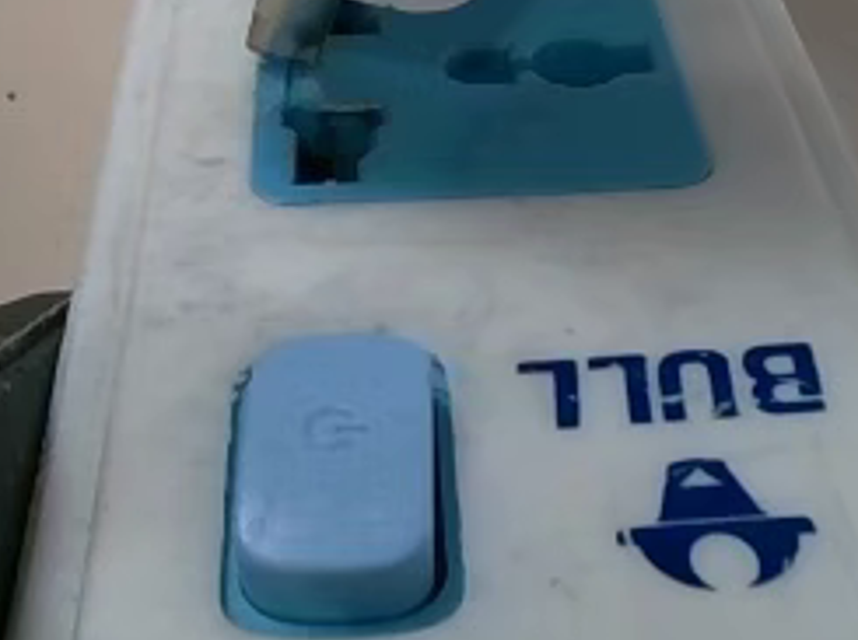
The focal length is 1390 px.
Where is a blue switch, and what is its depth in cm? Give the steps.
Position in the image: (334, 463)
Opposite edges: (232, 479), (436, 479)
Span in the image = 436 - 232 = 204 px
True span: about 1.1 cm
Depth = focal length * true span / span in the image = 1390 * 1.1 / 204 = 7.5 cm
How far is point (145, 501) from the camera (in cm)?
7.4
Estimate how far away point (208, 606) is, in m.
0.069
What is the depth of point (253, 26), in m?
0.102
